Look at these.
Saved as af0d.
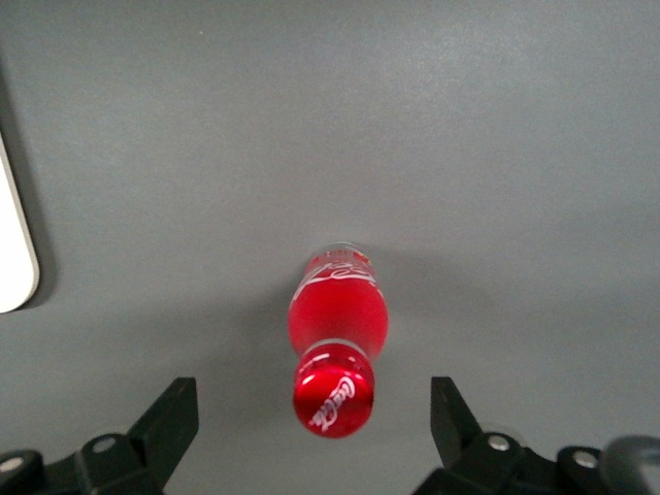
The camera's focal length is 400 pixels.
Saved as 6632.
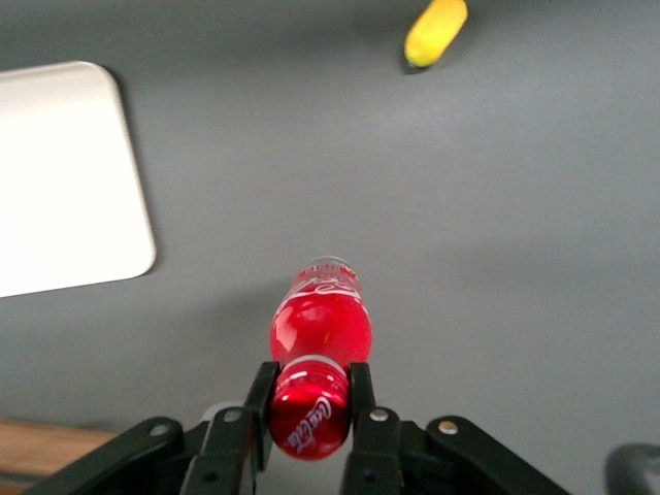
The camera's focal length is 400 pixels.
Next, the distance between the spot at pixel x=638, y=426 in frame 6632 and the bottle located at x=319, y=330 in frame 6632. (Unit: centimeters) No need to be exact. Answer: 66 cm
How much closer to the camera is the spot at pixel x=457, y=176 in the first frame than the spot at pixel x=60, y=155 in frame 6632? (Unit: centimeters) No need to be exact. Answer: 19 cm
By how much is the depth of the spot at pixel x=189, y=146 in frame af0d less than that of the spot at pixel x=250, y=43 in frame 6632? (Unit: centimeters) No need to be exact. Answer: 18 cm
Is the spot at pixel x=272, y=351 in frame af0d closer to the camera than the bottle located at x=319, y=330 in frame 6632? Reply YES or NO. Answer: NO
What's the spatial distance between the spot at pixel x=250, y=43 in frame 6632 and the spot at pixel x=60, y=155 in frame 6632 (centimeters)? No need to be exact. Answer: 27 cm
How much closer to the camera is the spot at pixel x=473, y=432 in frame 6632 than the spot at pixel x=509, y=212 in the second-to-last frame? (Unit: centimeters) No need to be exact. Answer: 20 cm
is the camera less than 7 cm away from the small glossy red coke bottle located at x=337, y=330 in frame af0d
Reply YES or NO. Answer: NO
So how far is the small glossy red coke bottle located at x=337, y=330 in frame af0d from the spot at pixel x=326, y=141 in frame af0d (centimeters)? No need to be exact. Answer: 17 cm
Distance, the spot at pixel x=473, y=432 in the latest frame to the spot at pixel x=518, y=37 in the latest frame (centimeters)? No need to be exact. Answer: 52 cm
